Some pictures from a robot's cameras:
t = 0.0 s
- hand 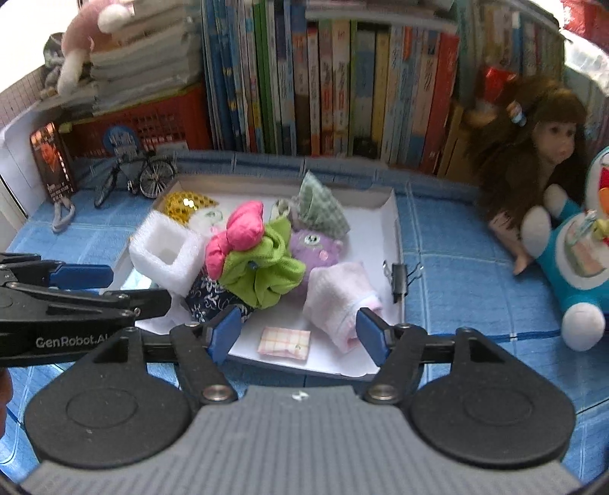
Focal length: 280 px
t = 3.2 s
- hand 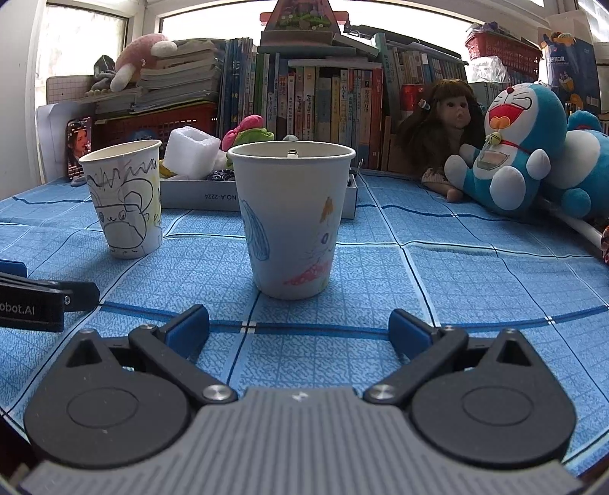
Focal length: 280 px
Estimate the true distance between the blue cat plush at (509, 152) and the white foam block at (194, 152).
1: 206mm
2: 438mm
2: 438mm

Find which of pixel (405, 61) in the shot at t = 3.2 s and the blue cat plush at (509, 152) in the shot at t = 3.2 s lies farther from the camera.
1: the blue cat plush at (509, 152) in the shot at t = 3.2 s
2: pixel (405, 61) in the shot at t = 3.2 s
2: pixel (405, 61) in the shot at t = 3.2 s

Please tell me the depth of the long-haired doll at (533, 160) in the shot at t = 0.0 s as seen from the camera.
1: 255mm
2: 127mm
1: 255mm

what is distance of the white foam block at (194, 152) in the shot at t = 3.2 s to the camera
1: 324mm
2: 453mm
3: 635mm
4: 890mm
1: 324mm

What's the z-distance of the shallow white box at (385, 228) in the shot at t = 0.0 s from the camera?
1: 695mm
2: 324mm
2: 324mm

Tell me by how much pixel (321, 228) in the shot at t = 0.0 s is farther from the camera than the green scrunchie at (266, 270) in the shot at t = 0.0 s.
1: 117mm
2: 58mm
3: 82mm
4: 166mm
2: 58mm

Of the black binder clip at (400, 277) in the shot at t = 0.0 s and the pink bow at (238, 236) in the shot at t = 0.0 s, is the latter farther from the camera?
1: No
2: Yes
1: No

